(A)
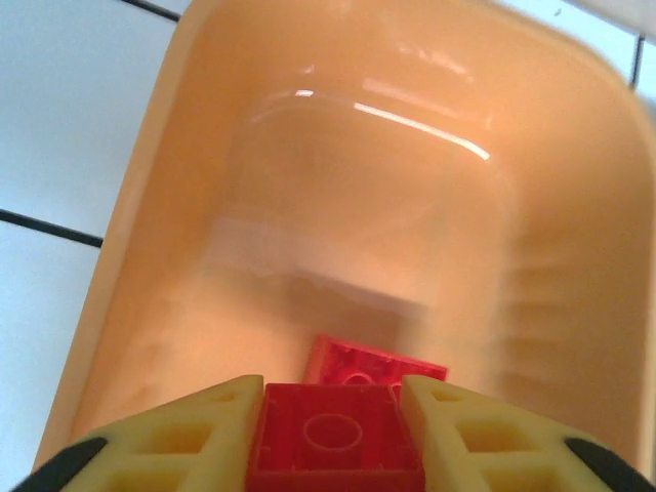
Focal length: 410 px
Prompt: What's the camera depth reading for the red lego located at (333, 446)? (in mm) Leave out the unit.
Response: 78

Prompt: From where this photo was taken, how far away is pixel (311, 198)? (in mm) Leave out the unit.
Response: 171

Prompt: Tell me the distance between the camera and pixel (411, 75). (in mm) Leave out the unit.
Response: 157

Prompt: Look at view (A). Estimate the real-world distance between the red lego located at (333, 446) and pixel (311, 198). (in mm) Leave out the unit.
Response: 111

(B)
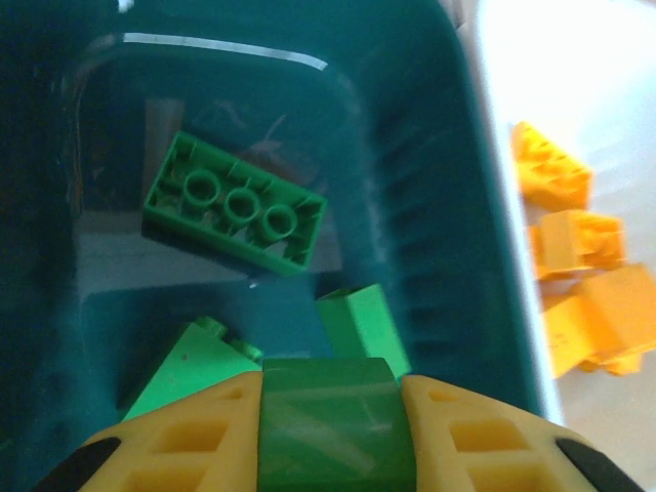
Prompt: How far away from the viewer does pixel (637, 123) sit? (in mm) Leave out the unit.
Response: 341

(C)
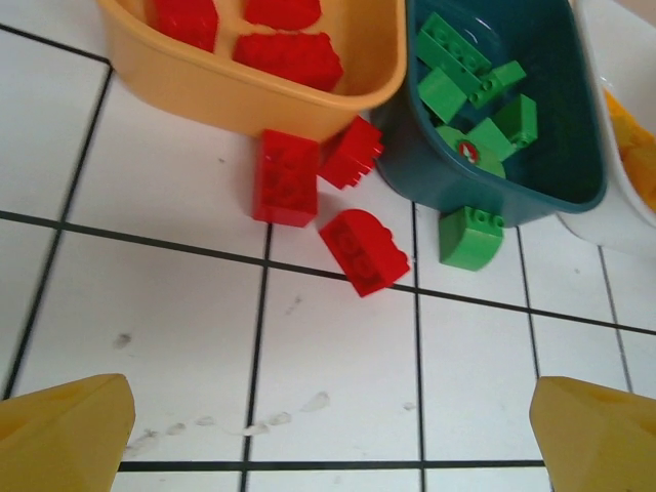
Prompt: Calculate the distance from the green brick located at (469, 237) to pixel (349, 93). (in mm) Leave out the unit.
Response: 124

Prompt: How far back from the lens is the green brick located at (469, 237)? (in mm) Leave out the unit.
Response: 256

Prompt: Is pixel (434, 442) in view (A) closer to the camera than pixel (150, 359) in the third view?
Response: Yes

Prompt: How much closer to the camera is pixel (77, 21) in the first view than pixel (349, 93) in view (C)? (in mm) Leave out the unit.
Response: 111

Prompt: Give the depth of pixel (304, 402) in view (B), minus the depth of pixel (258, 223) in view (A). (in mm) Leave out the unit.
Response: -86

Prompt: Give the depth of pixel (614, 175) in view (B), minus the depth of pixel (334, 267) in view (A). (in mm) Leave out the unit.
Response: 141

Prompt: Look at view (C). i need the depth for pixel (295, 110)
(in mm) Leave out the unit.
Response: 205

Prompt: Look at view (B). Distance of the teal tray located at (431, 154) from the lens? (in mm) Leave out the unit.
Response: 179

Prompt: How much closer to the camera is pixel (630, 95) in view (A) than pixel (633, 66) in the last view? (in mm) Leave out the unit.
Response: 293

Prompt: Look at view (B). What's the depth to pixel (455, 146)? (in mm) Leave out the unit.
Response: 167

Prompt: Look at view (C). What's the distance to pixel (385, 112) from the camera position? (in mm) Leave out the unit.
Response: 257

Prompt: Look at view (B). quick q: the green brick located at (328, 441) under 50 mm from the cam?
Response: No

